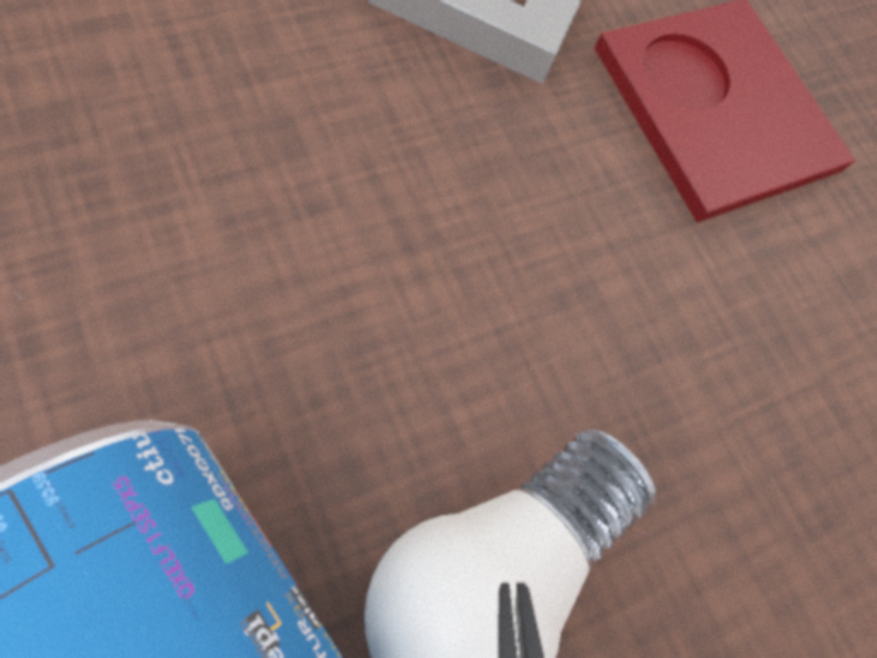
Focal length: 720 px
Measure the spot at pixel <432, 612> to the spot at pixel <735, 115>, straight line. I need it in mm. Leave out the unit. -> 203
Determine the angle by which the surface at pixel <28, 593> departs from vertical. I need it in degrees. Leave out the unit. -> 86
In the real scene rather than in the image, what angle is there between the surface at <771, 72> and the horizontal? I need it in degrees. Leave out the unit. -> 0
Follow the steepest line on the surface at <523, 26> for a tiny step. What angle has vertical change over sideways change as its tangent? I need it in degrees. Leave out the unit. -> 1
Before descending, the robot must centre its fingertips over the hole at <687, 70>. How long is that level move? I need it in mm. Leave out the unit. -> 199
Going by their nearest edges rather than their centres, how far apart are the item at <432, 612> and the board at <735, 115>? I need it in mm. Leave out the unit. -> 97
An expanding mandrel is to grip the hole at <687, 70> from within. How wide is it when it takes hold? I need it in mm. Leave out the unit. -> 34
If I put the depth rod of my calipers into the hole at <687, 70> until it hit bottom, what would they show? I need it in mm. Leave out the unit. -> 4
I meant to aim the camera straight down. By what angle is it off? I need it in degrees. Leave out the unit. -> 23
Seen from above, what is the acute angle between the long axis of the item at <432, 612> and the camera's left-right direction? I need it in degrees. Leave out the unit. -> 41
